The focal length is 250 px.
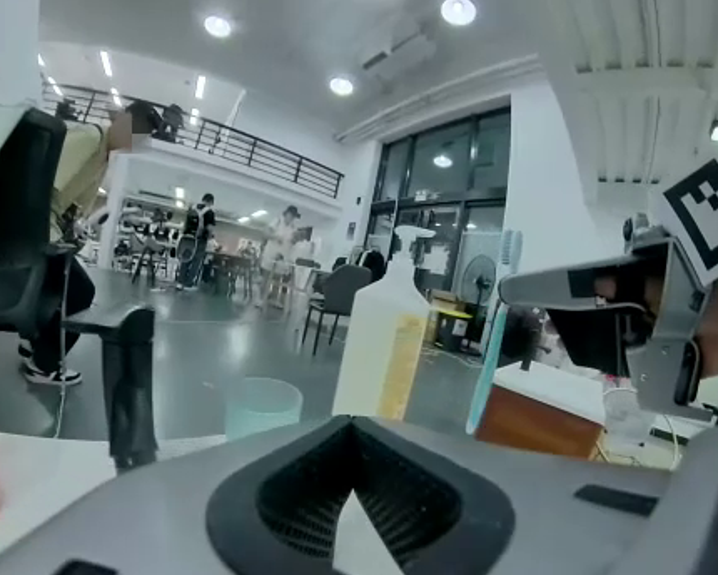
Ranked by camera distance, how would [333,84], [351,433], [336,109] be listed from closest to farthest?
[351,433] < [333,84] < [336,109]

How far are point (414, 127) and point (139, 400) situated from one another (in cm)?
637.7

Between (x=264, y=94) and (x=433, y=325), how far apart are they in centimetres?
636.4

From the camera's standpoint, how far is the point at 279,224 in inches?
142.77

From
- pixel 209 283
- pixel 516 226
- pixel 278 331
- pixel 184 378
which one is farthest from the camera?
pixel 209 283

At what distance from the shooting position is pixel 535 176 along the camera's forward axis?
3200 millimetres

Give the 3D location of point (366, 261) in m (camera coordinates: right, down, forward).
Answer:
(0.160, -0.550, 5.317)

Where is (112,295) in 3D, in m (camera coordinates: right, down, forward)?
(-2.903, 0.070, 2.236)

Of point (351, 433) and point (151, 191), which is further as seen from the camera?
point (151, 191)

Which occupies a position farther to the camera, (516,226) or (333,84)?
(333,84)

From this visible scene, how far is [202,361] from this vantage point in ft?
4.856

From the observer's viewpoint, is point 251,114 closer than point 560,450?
No

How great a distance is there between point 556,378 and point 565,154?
12.179 ft

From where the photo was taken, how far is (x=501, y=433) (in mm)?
756

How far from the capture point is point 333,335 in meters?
2.513

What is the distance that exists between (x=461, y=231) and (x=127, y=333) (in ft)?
16.015

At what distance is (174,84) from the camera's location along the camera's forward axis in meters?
3.803

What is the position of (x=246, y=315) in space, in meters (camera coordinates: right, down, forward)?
(-1.421, 0.346, 2.995)

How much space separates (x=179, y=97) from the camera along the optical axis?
3.992 metres

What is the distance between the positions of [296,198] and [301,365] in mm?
5194

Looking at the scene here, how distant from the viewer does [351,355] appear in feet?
1.023

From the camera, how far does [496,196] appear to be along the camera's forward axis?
3.907m

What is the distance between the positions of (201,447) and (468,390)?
228.8 centimetres
